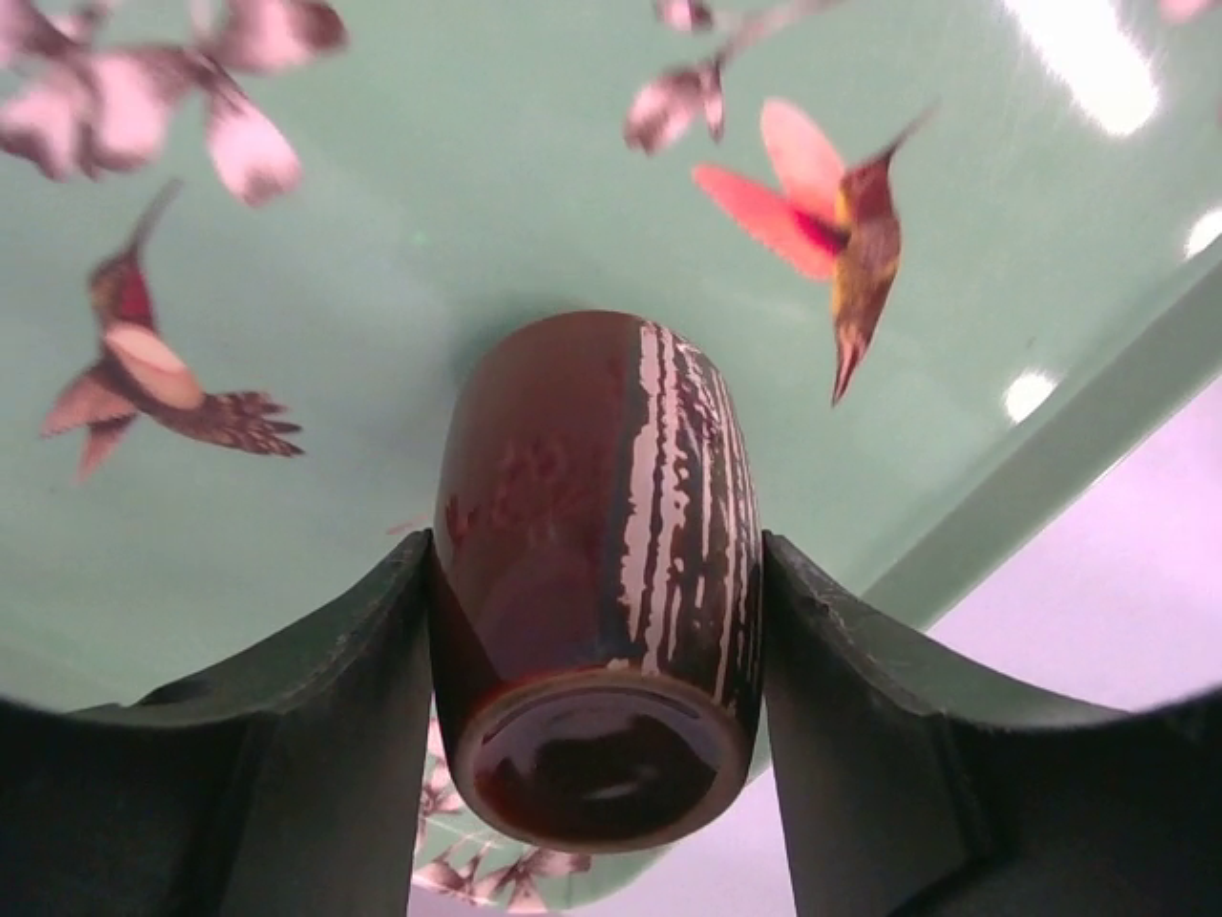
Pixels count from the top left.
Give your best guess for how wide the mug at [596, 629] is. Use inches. 2.1
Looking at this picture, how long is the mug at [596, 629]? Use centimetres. 9.8
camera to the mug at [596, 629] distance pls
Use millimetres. 101
